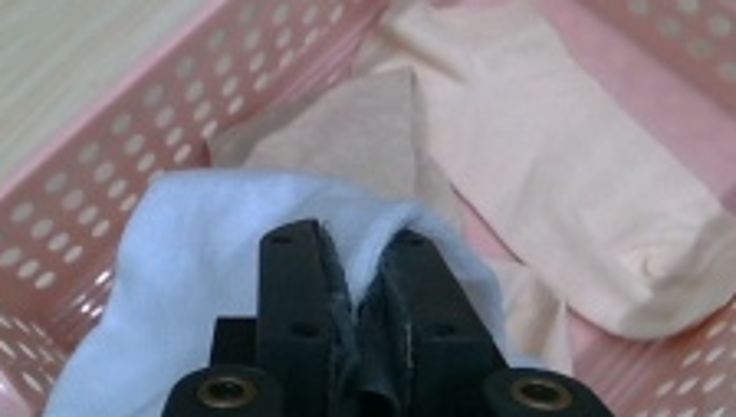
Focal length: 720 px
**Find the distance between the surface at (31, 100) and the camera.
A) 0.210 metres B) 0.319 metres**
B

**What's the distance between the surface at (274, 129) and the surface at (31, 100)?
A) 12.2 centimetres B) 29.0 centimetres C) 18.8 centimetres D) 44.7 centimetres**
A

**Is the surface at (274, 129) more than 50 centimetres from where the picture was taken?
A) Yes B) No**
B

